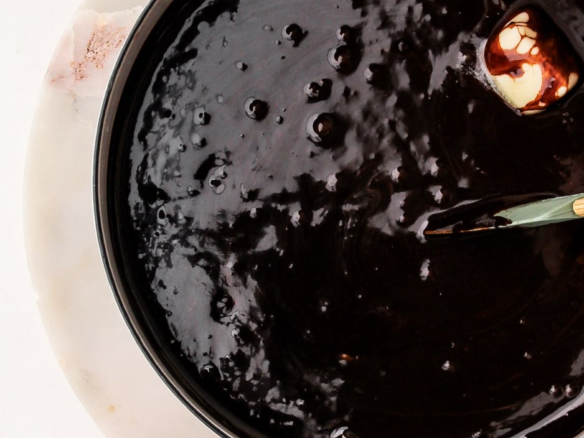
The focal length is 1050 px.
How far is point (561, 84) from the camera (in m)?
0.315
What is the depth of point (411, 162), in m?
0.317
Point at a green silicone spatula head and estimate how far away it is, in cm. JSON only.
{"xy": [538, 212], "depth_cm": 30.2}
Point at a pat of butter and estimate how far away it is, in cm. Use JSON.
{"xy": [530, 62], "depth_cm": 30.8}
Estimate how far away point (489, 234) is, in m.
0.319
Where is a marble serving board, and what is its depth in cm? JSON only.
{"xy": [127, 364], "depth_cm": 34.9}
